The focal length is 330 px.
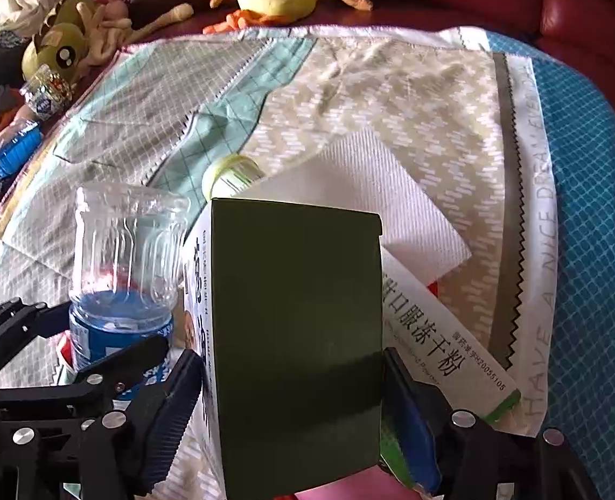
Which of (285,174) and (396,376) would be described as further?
(285,174)

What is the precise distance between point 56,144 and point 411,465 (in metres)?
0.656

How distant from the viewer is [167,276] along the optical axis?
15.7 cm

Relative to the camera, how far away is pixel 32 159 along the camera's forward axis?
1.567 ft

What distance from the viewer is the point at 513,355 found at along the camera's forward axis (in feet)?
0.656

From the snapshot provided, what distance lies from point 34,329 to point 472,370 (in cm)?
24.3

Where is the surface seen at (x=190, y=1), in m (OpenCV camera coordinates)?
(-0.361, -0.820, 0.808)

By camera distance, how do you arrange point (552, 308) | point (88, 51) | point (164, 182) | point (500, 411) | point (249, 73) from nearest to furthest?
1. point (500, 411)
2. point (552, 308)
3. point (164, 182)
4. point (249, 73)
5. point (88, 51)

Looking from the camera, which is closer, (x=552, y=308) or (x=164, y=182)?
(x=552, y=308)

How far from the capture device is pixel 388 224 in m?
0.237

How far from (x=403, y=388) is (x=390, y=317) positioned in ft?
0.267

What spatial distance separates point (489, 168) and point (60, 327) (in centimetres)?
37.9

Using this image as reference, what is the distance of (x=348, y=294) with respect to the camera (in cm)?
10.6

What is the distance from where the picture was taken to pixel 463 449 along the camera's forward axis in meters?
0.061

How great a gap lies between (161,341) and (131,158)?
1.046 feet

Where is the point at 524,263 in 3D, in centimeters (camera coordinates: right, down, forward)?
(17.9, 0.8, 23.1)

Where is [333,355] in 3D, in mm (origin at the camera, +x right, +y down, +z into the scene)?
(8, 33, 101)

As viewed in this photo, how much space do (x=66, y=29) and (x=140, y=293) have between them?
3.307 ft

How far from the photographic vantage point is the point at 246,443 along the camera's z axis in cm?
8.7

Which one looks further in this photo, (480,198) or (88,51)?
(88,51)

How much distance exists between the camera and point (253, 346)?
9.2 cm

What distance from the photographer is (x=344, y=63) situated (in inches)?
15.68

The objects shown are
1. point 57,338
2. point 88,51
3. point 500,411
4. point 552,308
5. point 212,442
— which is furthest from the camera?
point 88,51
